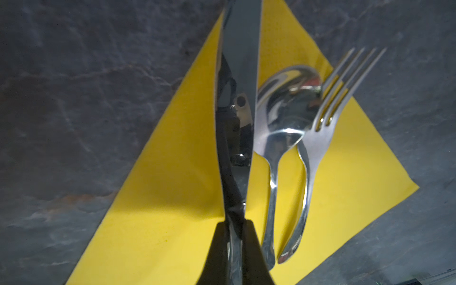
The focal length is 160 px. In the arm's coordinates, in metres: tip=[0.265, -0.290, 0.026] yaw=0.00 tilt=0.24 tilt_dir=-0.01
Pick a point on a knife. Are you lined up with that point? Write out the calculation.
Knife: pixel (237, 98)
Spot straight below the gripper: (229, 232)
Offset right in the picture ~ 0.005 m
Offset up in the picture ~ 0.072 m
Picture right, in the arm's axes = (cos(yaw), sin(yaw)) = (cos(0.00), sin(0.00)) = (1.000, 0.000)
Picture up, in the arm's axes = (-sin(yaw), cos(yaw)) = (0.000, 1.000)
Move = offset right * picture right + offset up * picture up = 0.005 * (1.000, 0.000) + 0.072 * (0.000, 1.000) = (0.005, 0.072) m
Goal = tip + move = (0.265, -0.290) + (0.005, 0.072) = (0.270, -0.218) m
Length of the move = sqrt(0.005**2 + 0.072**2) = 0.072 m
Lined up (within 0.02 m)? 0.072 >= 0.02, so no
